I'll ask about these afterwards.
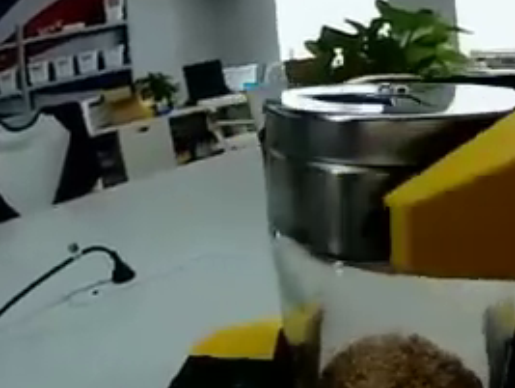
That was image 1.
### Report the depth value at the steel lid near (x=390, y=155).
0.053 meters

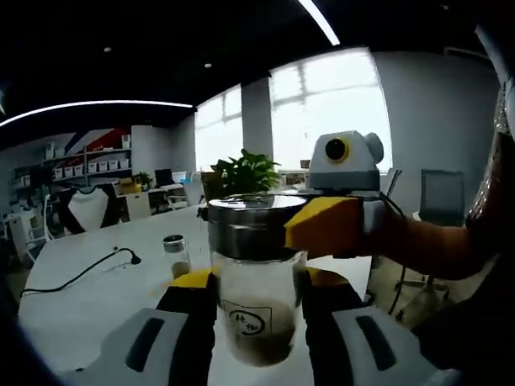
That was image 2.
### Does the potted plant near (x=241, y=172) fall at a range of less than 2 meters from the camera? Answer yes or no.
Yes

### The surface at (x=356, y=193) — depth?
0.137 meters

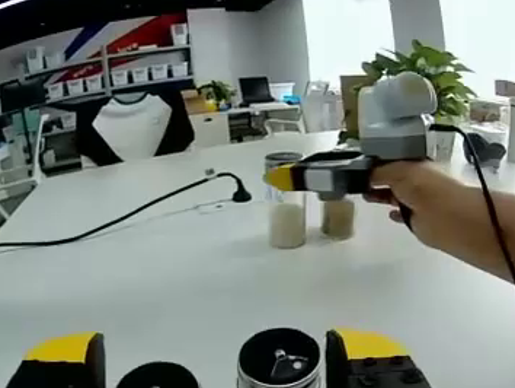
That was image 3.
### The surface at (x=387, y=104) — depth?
0.232 meters

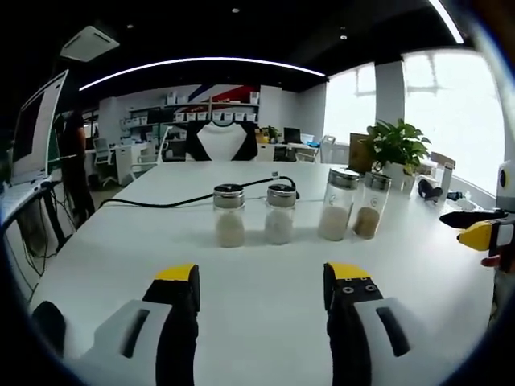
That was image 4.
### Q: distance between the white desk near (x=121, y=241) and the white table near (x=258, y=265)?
0.237 meters

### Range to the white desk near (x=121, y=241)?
0.205 meters

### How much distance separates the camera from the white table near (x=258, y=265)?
0.214 meters

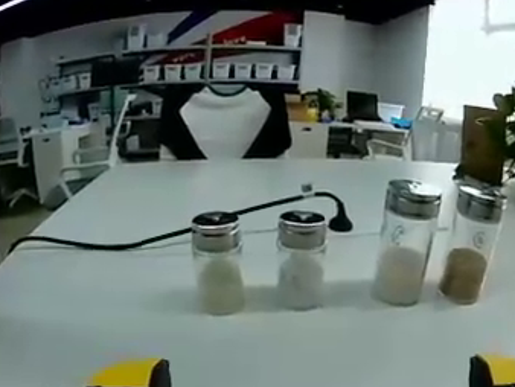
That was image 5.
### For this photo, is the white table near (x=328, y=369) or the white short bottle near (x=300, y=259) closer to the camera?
The white table

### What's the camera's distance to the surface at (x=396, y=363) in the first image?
0.071 meters

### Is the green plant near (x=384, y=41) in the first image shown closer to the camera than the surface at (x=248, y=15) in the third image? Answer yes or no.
Yes

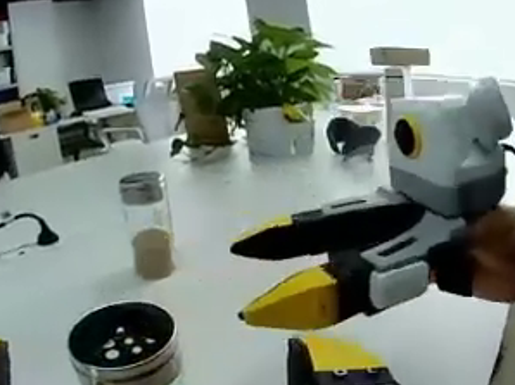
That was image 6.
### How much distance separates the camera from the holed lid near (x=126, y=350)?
0.140 meters

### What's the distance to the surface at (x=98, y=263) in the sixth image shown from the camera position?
0.454 meters

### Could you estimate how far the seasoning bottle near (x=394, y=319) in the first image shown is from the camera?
0.068 meters

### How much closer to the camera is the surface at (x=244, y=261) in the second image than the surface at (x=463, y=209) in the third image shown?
0.128 meters

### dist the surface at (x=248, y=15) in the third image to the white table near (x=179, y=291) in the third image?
5.769 meters

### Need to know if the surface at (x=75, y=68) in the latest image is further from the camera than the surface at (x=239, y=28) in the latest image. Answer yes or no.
Yes

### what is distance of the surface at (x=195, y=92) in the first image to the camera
3.309 meters

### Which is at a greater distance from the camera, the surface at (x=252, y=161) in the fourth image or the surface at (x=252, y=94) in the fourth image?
The surface at (x=252, y=94) in the fourth image

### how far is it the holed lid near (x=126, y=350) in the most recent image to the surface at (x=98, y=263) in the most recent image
0.352 meters

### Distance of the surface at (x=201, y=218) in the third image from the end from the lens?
0.320 meters

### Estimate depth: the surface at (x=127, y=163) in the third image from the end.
2.181 meters

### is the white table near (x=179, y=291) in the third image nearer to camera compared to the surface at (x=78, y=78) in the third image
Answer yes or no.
Yes

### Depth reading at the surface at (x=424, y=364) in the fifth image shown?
0.207 meters

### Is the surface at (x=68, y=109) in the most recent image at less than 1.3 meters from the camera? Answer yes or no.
No

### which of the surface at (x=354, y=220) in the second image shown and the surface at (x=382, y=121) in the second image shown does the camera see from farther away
The surface at (x=382, y=121) in the second image shown

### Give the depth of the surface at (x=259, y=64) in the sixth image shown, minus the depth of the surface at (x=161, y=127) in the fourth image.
-2.079 meters

